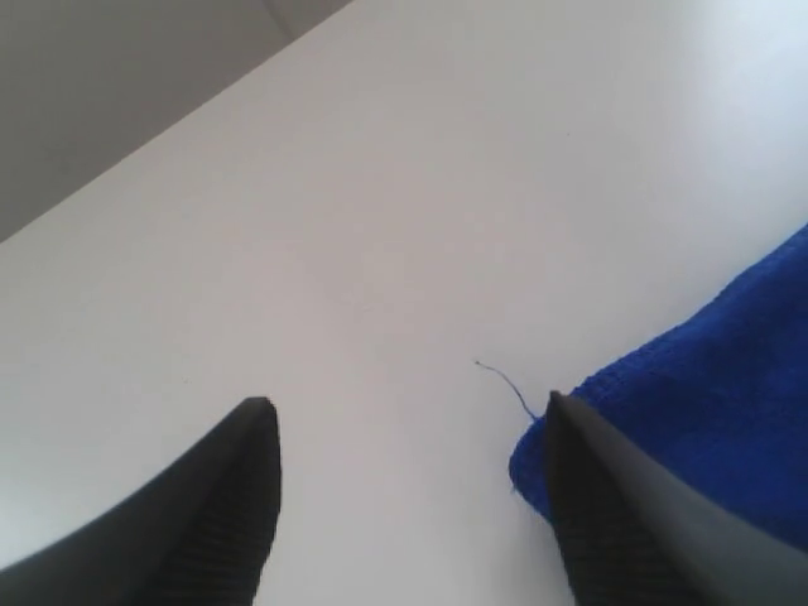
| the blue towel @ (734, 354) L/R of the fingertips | Right |
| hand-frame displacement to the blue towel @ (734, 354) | Right: 0.104 m, down: 0.022 m, forward: 0.078 m |
